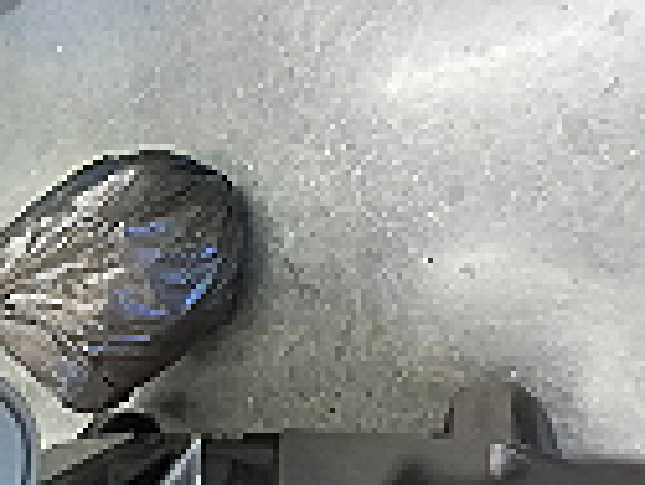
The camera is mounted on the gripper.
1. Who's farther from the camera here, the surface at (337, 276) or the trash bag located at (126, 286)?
the surface at (337, 276)
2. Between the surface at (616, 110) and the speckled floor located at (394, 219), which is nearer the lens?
the surface at (616, 110)
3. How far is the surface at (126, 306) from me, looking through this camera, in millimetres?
roughly 516 mm
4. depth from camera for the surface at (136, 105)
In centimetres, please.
roughly 76.5 cm
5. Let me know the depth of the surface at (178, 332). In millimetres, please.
roughly 551 mm
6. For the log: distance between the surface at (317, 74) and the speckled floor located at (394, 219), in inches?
roughly 8.4 in
